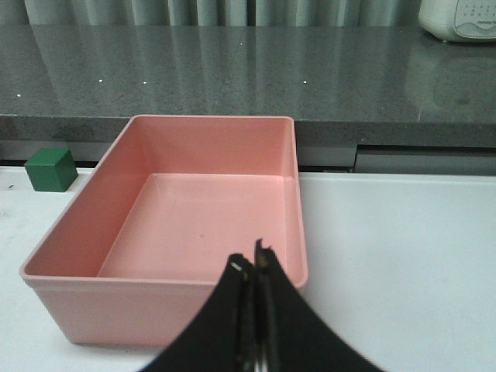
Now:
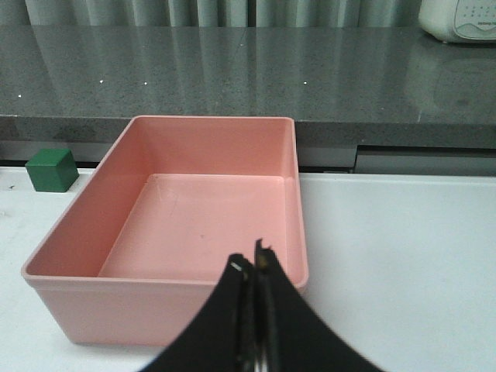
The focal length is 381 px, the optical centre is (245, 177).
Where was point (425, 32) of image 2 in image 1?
[424, 32]
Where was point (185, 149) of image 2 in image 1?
[185, 148]
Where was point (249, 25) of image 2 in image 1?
[249, 24]
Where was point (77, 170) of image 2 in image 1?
[77, 169]
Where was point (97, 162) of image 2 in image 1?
[96, 161]
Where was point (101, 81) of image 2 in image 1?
[100, 81]
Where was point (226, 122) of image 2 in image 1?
[226, 122]
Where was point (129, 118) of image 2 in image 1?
[128, 118]
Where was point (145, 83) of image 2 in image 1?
[144, 82]
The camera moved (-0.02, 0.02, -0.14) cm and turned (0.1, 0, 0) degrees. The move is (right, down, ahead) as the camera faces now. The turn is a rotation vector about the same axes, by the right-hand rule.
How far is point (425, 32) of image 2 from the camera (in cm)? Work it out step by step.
Match in image 1: (424, 32)
Lens distortion: small
With the camera's turn undone = (424, 32) rotated by (-0.1, 0, 0) degrees = (424, 33)
Disparity in x = 424 - 425 = -1 px, too small to triangulate
Depth ≈ 101.5 cm
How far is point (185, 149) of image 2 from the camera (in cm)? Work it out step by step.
Match in image 1: (185, 148)
Lens distortion: small
With the camera's turn undone = (185, 148) rotated by (-0.1, 0, 0) degrees = (185, 149)
Disparity in x = 185 - 185 = 0 px, too small to triangulate
Depth ≈ 59.2 cm
